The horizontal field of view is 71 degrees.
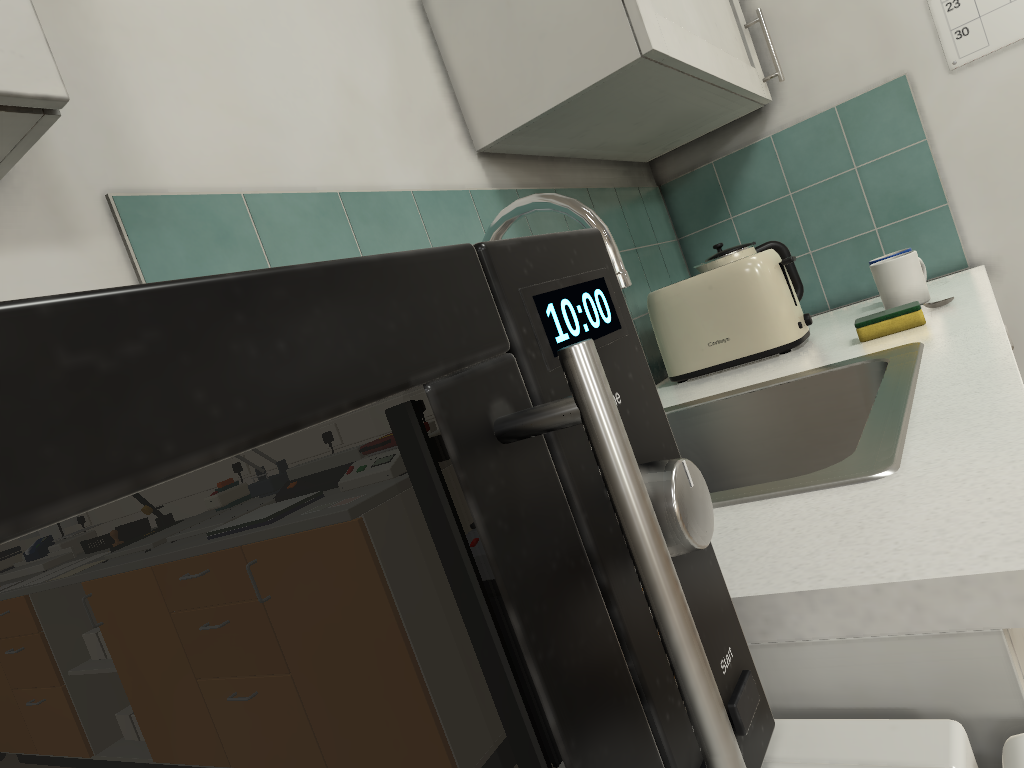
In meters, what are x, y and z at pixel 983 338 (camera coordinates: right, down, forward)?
(0.567, -0.055, 0.867)

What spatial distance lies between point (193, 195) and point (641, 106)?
852 mm

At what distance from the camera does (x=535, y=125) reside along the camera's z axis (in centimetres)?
117.8

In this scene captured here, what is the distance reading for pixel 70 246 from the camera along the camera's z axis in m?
0.627

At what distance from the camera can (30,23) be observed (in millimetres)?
491

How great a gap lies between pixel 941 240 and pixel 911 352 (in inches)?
33.33

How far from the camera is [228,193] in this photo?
2.528 feet

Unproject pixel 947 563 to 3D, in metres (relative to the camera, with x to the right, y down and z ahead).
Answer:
(0.230, 0.095, 0.381)

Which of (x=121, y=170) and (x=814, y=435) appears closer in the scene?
(x=121, y=170)

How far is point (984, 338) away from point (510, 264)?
81.4 cm

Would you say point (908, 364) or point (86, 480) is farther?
point (908, 364)

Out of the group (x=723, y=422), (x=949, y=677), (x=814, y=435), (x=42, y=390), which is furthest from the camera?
(x=723, y=422)

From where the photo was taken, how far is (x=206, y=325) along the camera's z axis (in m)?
0.167

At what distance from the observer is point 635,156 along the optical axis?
5.690 feet

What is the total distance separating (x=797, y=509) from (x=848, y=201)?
4.463 ft

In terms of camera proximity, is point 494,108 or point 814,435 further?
point 494,108

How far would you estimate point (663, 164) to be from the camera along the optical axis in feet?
6.119

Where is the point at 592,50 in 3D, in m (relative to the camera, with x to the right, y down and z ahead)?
(0.119, -0.492, 1.064)

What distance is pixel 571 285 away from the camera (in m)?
0.316

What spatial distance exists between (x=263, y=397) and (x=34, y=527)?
56 mm

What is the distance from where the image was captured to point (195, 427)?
6.23 inches

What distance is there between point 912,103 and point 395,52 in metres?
1.143

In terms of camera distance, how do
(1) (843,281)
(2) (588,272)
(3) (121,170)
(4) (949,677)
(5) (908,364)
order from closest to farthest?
(2) (588,272)
(4) (949,677)
(3) (121,170)
(5) (908,364)
(1) (843,281)
